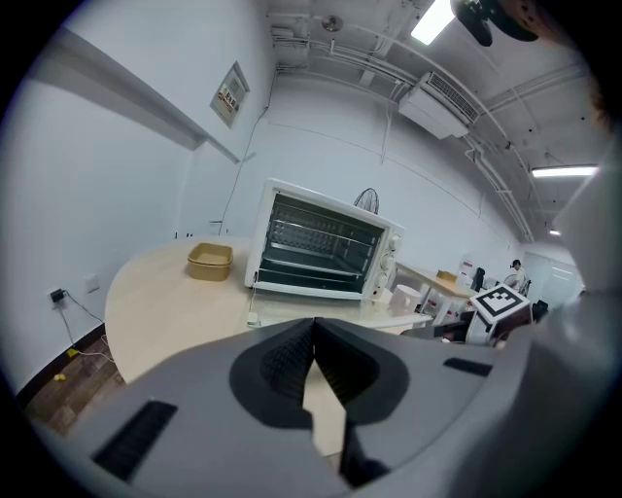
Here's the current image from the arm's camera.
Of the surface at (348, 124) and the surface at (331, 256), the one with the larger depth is the surface at (348, 124).
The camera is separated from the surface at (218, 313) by 9 inches.
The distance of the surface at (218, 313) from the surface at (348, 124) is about 92 inches.
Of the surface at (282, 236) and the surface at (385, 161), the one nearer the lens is the surface at (282, 236).
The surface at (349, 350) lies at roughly 3 inches from the camera.
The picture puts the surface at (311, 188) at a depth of 68 inches.
